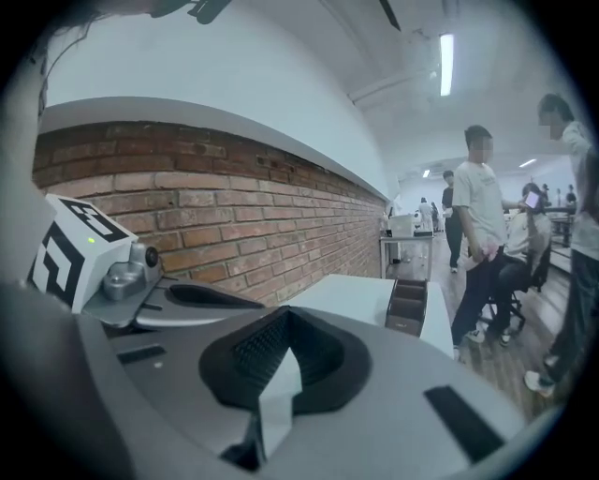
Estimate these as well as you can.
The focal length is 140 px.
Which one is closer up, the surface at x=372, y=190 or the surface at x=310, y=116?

the surface at x=310, y=116

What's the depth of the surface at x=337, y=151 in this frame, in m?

0.771 meters

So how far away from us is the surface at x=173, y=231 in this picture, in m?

0.321 meters

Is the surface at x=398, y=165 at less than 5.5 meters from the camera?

yes

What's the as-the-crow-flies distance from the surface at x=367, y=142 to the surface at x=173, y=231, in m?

2.131 meters

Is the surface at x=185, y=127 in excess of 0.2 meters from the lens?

yes

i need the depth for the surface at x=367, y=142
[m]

1.489 meters

